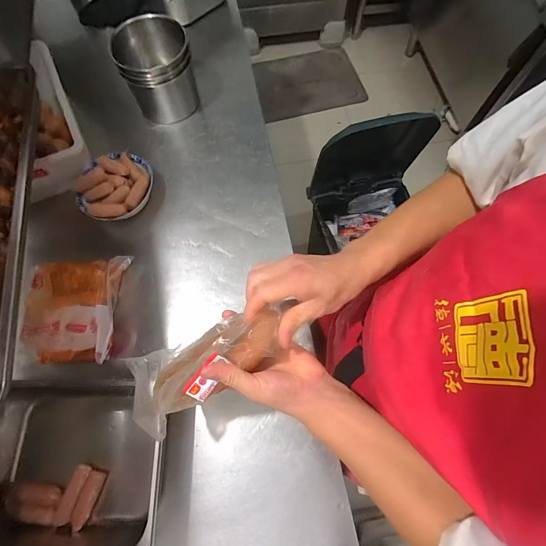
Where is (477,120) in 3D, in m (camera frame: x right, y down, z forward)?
(0.872, -0.649, 1.376)

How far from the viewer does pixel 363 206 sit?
1.263 meters

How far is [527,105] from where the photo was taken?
0.933ft

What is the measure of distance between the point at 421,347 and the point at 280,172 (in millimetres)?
1534

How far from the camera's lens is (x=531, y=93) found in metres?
0.286

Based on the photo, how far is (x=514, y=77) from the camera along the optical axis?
1.233m

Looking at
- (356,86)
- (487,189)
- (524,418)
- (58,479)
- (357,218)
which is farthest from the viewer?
(356,86)

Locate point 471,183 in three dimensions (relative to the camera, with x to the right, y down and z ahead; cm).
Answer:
(20.6, -9.2, 32.9)

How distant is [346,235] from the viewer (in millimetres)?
1187

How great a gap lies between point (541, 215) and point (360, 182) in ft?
3.524

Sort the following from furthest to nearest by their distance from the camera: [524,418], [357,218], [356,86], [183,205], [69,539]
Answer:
1. [356,86]
2. [357,218]
3. [183,205]
4. [69,539]
5. [524,418]

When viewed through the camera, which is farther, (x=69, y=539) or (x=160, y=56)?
(x=160, y=56)

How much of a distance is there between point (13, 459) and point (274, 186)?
748 mm

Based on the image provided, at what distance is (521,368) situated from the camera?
7.28 inches

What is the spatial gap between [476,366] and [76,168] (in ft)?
2.687

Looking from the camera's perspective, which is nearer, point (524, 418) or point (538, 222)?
point (524, 418)

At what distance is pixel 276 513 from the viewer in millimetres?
515

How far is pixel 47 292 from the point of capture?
1.978ft

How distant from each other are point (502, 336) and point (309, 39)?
2800 mm

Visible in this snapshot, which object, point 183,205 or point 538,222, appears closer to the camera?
point 538,222

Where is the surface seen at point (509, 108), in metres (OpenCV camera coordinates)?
(0.220, -0.153, 0.301)

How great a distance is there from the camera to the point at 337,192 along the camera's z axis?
1.230m

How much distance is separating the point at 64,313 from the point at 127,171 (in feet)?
1.111
